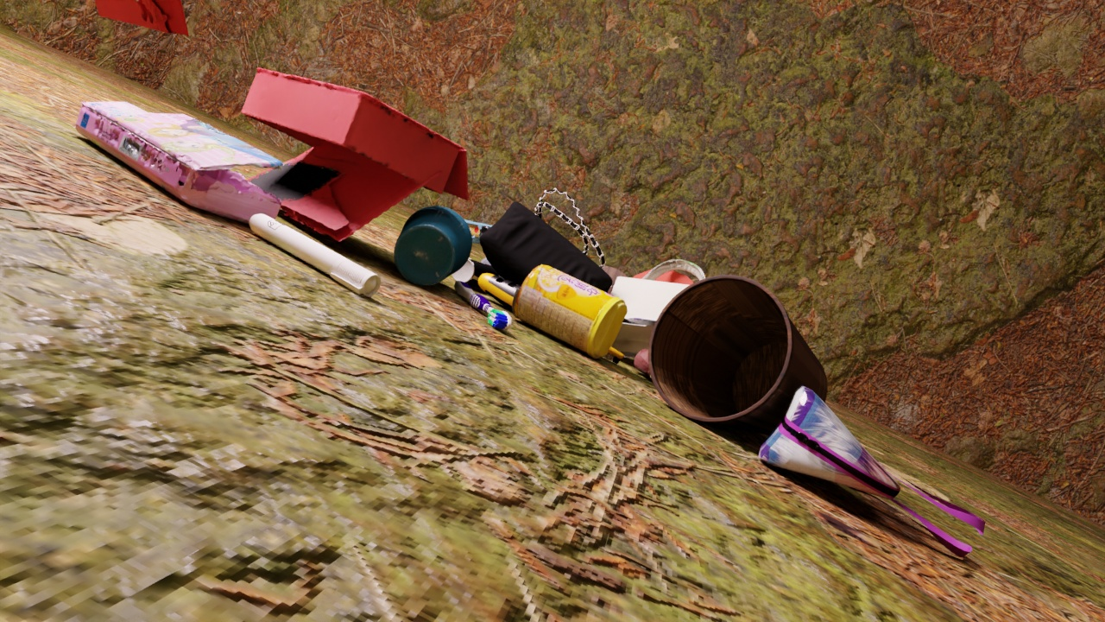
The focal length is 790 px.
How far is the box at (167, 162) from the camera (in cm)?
68.2
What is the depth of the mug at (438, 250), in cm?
80.3
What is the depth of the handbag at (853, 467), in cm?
62.8
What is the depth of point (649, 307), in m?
0.920
